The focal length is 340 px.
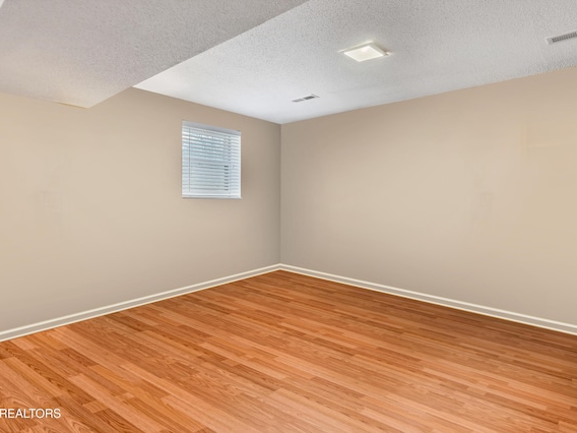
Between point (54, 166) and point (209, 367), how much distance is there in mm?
2468

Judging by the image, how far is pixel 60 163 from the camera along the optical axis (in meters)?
3.37

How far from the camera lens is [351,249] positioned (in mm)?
4969

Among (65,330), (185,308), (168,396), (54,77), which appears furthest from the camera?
(185,308)

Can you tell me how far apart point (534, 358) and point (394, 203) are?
229 centimetres

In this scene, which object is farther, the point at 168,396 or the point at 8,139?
the point at 8,139

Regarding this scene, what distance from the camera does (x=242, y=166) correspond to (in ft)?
17.2

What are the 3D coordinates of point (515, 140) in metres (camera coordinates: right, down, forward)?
(2.42, -0.80, 3.54)

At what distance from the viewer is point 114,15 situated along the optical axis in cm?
175

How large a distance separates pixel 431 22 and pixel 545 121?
75.2 inches

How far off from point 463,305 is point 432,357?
4.90ft

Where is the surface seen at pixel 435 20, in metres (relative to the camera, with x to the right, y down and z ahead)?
(1.03, -1.37, 2.35)

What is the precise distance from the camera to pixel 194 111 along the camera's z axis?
4.53m

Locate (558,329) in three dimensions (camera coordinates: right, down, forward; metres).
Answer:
(2.70, 1.13, 3.32)

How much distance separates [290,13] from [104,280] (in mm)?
3238

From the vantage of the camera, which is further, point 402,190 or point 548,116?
point 402,190

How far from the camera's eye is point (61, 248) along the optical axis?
3.41 meters

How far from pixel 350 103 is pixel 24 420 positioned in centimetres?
434

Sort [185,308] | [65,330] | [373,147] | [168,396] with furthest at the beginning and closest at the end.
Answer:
[373,147]
[185,308]
[65,330]
[168,396]

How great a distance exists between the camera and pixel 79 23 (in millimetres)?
1817

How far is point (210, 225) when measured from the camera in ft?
15.8

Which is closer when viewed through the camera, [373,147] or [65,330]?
[65,330]

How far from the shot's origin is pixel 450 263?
402 cm
